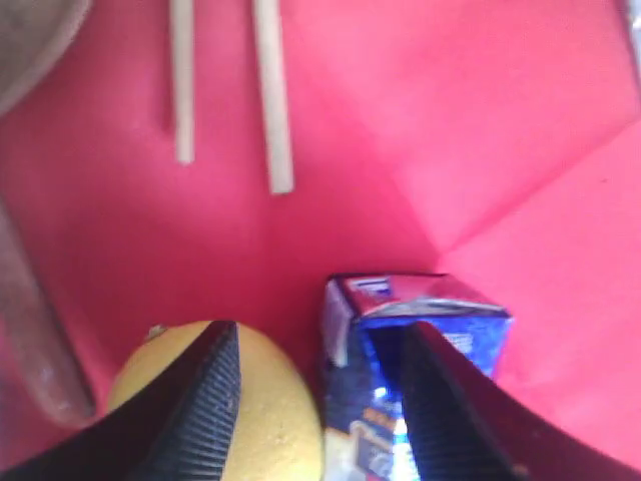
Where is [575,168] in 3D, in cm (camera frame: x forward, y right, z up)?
(17.3, 8.9, 1.8)

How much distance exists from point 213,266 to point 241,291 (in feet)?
0.041

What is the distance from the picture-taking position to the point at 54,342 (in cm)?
15.1

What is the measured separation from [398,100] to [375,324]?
7.3 cm

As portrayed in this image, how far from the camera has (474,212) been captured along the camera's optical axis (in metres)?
0.170

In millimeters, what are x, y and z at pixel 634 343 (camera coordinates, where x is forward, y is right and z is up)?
(189, 120, -47)

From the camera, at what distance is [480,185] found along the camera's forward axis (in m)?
0.168

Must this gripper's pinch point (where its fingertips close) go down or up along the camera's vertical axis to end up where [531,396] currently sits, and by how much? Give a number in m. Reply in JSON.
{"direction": "down", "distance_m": 0.032}

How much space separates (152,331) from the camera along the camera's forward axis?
0.518ft

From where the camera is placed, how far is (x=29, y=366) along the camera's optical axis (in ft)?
0.492

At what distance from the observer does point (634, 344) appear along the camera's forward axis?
0.622 feet

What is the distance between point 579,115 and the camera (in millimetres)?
170

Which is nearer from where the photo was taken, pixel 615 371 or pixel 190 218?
pixel 190 218

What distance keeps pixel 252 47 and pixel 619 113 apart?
0.414 ft

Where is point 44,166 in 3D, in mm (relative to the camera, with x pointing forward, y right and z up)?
(146, -80, 16)

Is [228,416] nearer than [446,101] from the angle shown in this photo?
Yes

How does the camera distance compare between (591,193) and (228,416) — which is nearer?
(228,416)

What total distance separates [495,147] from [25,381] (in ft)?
0.545

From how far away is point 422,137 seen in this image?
0.533ft

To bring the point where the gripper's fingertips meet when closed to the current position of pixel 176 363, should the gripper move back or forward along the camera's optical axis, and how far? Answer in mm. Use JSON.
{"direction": "back", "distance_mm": 26}

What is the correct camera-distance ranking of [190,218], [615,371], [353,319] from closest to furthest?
[353,319] < [190,218] < [615,371]

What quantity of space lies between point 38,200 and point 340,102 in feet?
0.313

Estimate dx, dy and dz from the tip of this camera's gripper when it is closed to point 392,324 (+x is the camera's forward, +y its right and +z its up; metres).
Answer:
(0.012, 0.018, 0.006)

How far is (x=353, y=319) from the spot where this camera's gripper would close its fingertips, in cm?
1.7

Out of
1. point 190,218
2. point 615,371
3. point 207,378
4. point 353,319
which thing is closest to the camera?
point 207,378

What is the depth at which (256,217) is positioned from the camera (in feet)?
0.519

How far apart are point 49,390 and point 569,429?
0.185 metres
